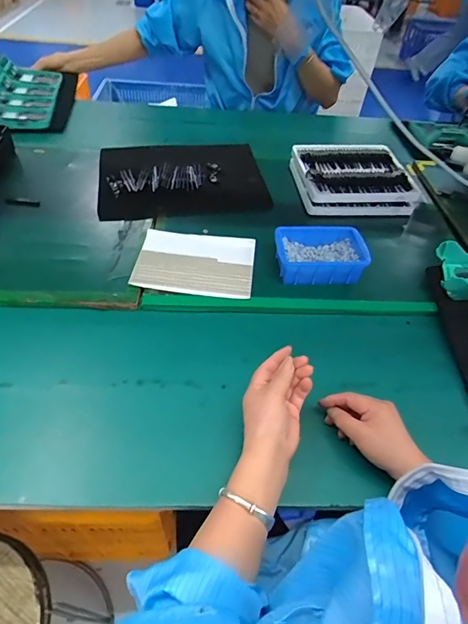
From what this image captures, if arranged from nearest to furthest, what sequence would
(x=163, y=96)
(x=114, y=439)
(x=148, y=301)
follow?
(x=114, y=439) → (x=148, y=301) → (x=163, y=96)

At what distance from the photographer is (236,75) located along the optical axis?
1159 millimetres

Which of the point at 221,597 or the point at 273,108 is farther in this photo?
the point at 273,108

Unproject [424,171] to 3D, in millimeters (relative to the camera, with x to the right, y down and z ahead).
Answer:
(451, -332, 928)

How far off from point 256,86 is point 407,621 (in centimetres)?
129.2

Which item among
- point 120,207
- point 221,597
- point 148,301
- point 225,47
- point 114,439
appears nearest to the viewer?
point 221,597

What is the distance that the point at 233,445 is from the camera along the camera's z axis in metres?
0.503

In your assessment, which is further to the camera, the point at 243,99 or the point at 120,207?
the point at 243,99

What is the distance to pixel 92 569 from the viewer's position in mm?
977

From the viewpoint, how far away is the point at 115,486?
45.8 centimetres

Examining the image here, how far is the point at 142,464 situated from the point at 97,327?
0.719 ft

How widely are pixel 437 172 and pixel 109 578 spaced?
1.259 meters

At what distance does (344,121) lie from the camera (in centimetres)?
112.8

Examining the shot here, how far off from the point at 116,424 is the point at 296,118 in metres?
1.034

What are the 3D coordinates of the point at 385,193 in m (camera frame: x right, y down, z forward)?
(0.300, -0.235, 0.775)

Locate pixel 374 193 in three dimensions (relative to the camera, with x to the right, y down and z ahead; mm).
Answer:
(276, -234, 770)

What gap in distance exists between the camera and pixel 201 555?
0.347m

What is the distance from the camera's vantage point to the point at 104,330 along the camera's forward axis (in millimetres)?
586

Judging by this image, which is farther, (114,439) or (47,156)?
(47,156)

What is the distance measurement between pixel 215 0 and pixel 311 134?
17.35 inches

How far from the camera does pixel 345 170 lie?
2.674 ft

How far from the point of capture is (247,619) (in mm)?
322

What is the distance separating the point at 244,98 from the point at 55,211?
0.751 meters
